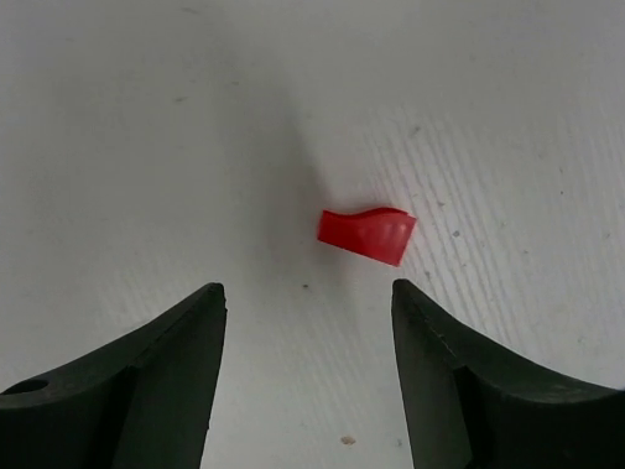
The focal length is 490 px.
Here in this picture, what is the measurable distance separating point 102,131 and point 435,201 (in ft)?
0.419

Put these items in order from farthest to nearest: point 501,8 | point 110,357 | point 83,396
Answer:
point 501,8 → point 110,357 → point 83,396

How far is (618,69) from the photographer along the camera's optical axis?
0.589 feet

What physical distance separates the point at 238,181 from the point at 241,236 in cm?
2.1

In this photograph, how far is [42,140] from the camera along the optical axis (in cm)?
18.2

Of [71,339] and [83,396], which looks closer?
[83,396]

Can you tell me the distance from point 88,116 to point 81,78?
14 millimetres

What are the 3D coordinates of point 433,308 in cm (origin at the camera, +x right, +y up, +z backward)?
(2.9, -1.8, -11.6)

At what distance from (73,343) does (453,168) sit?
165mm

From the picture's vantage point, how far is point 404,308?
124mm

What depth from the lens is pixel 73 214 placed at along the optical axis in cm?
18.7

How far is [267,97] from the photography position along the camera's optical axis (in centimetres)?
18.0

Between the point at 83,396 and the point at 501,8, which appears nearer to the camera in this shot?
the point at 83,396

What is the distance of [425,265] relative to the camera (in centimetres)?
19.3

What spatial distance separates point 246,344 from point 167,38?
12.0cm

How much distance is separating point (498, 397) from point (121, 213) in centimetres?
16.1

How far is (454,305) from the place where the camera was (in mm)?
197

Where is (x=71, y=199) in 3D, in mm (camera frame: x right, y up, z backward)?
(-91, 13, -186)

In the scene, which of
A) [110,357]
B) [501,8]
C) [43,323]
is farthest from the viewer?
[43,323]

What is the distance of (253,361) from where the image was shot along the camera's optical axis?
0.200 meters

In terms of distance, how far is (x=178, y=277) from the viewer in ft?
0.633

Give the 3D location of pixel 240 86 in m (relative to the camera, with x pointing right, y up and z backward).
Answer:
(-0.026, 0.054, -0.179)

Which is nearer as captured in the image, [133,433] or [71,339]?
[133,433]
